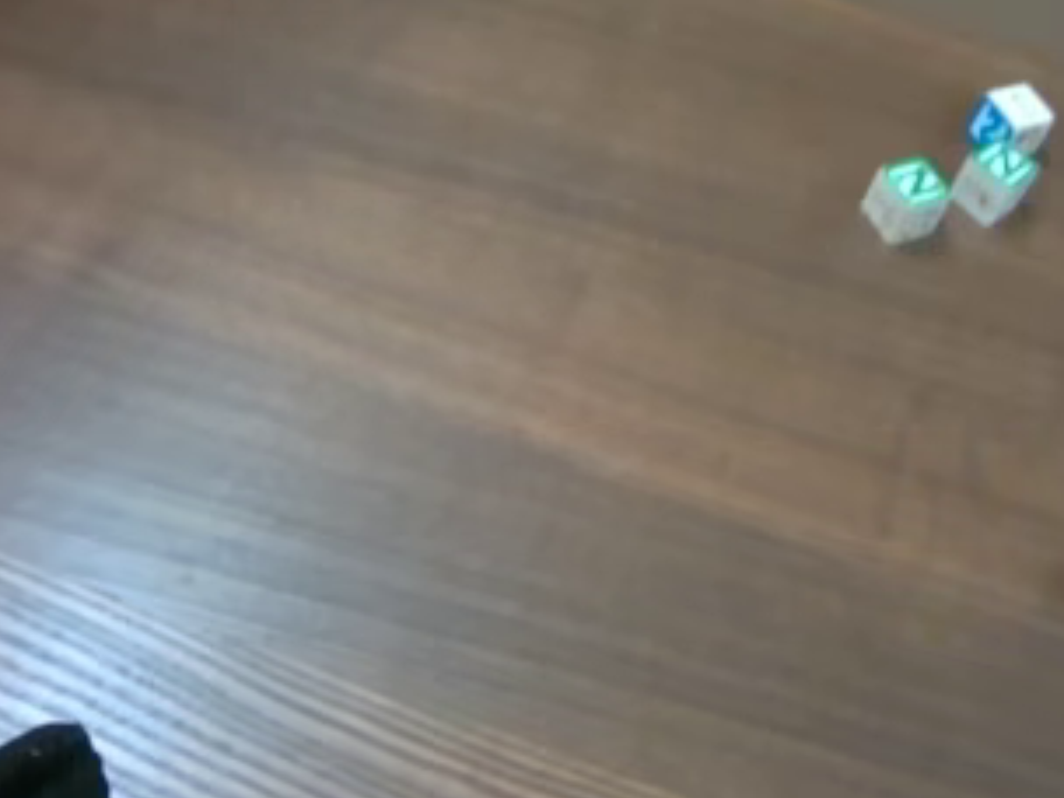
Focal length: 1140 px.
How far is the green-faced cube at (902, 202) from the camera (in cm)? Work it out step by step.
True span ≈ 4.4 cm
Opposite edges: (865, 215), (948, 187)
Span in the image = √((948 − 865)² + (215 − 187)²) = 88 px
Distance = focal length × true span ÷ span in the image = 1140 × 4.4 ÷ 88 = 57.0 cm
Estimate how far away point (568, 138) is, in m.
0.591
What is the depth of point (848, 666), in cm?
45.2
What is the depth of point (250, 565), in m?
0.430
